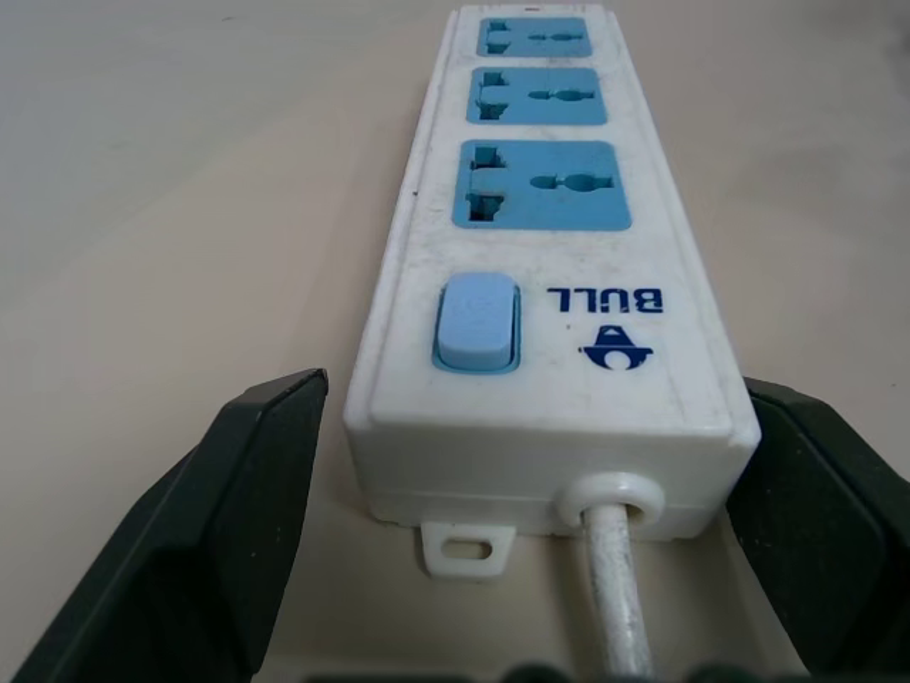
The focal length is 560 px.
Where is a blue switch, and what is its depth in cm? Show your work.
Pixel: (475, 322)
Edges: (437, 323), (519, 323)
Apparent size = 519 − 437 = 82 px
Actual size ≈ 1.2 cm
Distance from the camera = focal length × actual size / apparent size = 560 × 1.2 / 82 = 8.2 cm
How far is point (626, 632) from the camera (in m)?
0.070
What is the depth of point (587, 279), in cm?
9.1
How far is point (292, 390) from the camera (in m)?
0.086
